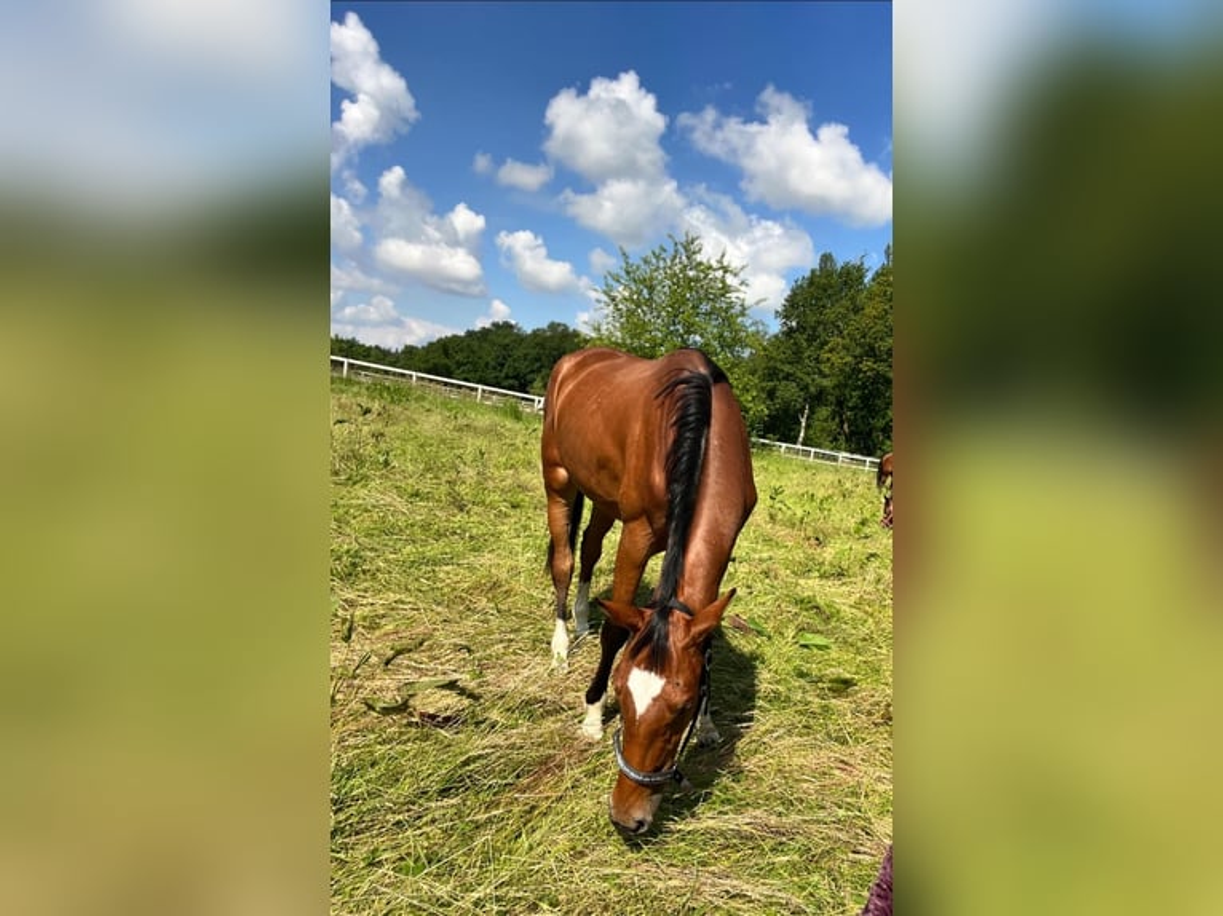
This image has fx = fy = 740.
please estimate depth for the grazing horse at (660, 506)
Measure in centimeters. 249.4 centimeters
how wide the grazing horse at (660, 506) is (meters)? 0.604 meters
